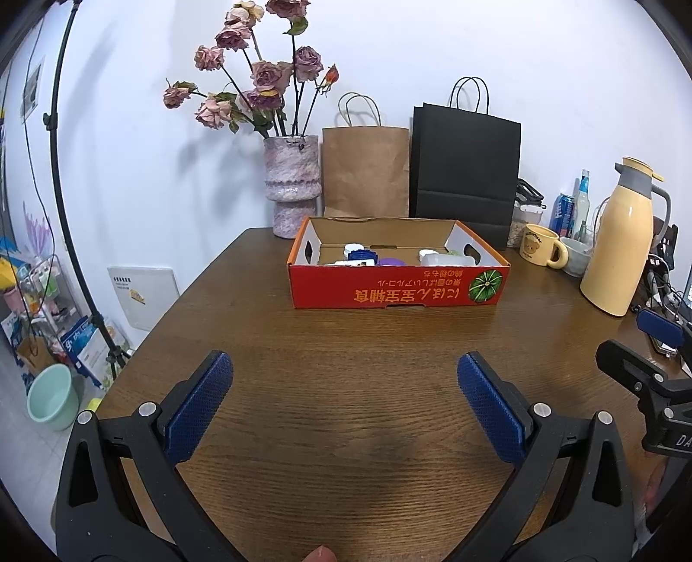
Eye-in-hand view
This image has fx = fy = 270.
The camera sees the red cardboard box at [397, 291] at a depth of 35.8 cm.
When the point at [294, 274] and the point at [224, 417] are compared by distance to the camera, the closer is the point at [224, 417].
Taking depth into account, the red cardboard box at [397, 291] and the wooden table at [346, 346] are 10.6 cm apart.
